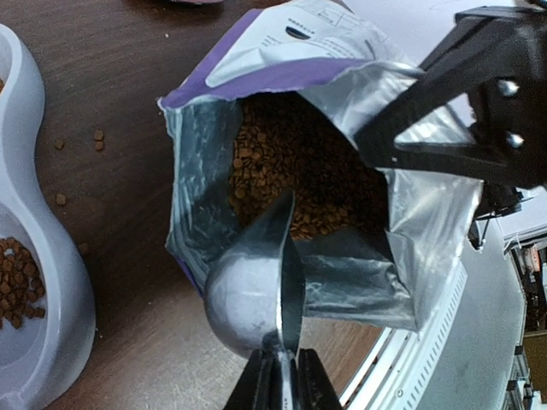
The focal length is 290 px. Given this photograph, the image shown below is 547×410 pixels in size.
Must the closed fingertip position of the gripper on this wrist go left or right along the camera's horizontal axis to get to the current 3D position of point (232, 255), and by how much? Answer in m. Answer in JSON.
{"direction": "left", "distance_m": 0.020}

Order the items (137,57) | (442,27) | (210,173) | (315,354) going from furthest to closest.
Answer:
(442,27), (137,57), (210,173), (315,354)

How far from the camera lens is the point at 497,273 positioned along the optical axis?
0.553m

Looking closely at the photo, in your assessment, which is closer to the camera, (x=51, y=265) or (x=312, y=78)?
(x=312, y=78)

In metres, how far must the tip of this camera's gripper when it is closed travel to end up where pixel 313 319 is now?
0.169

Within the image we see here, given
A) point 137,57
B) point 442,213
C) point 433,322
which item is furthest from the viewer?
point 433,322

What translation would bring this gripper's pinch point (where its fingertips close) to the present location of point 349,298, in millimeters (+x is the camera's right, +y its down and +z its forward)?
(38, -4, 64)

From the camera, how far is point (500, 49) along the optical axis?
6.2 cm

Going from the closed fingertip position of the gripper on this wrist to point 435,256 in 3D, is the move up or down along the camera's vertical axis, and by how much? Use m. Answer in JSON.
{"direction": "up", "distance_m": 0.031}

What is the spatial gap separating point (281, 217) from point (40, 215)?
14.0 cm

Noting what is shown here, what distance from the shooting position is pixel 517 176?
8.6cm

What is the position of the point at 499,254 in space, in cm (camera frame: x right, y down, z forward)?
(56.3, 10.7, 59.1)

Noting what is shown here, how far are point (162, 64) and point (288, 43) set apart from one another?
18.5 cm

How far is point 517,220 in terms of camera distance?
59.9 centimetres

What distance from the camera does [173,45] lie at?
26.2cm

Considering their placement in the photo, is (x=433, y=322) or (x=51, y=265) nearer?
(x=51, y=265)

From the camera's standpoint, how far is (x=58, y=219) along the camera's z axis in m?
0.165

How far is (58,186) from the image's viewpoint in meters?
0.170

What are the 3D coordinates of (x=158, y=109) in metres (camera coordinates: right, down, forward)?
(-0.111, -0.094, 0.233)

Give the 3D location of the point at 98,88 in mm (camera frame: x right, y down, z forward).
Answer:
(-164, -112, 206)

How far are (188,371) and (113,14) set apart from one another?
1.190 feet

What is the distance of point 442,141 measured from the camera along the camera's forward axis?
0.103 metres

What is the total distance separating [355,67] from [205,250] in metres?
0.120

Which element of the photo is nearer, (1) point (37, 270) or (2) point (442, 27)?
(1) point (37, 270)

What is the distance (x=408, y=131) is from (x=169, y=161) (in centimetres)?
19.0

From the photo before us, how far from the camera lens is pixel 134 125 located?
0.713 feet

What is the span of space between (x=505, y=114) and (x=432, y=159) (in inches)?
1.41
